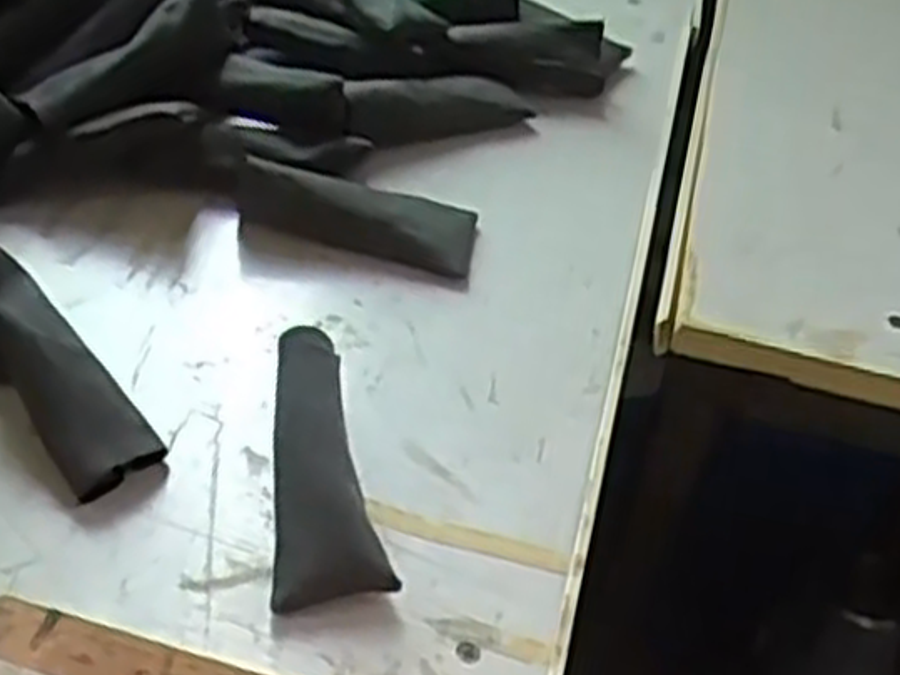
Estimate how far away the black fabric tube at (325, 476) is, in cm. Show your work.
Edges: (284, 331), (338, 599)
Physical span ≈ 9.7 cm
Span in the image = √((338 − 284)² + (599 − 331)²) = 273 px
Focal length ≈ 1230 px
Depth = focal length × physical span / span in the image = 1230 × 9.7 / 273 = 43.7 cm
